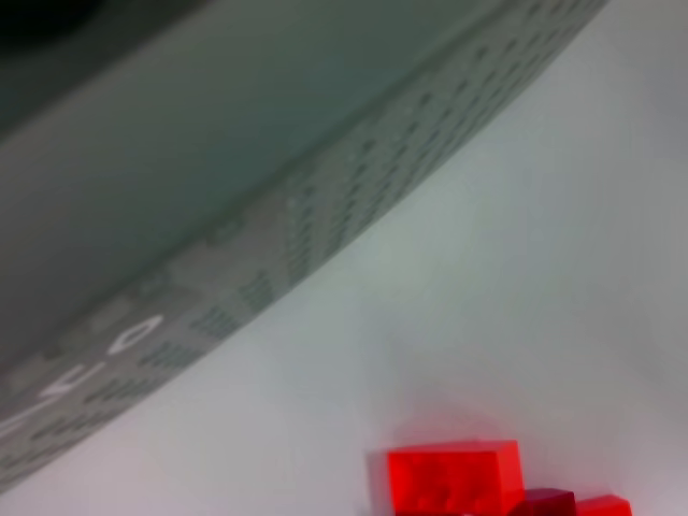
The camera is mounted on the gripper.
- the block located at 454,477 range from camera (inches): 7
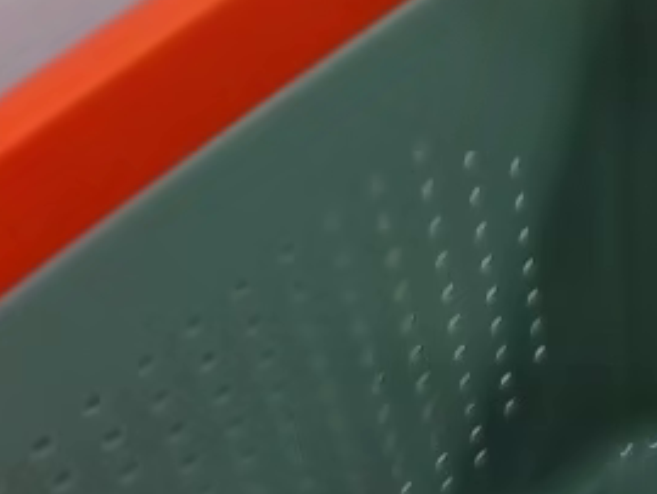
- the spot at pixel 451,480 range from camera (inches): 13
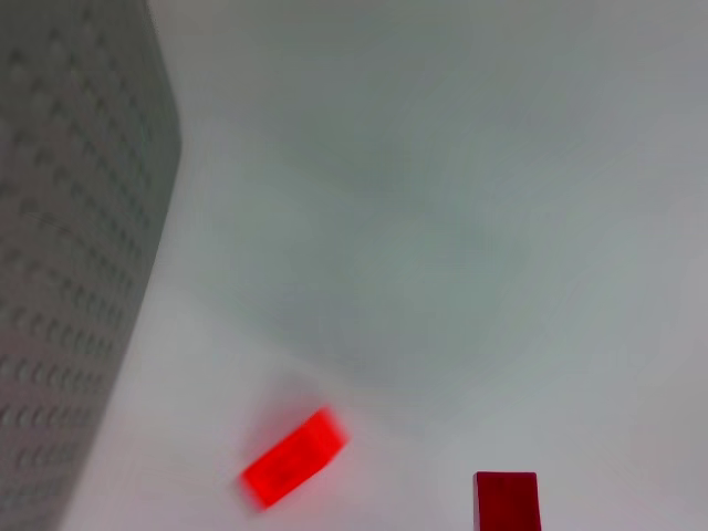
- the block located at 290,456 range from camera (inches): 9
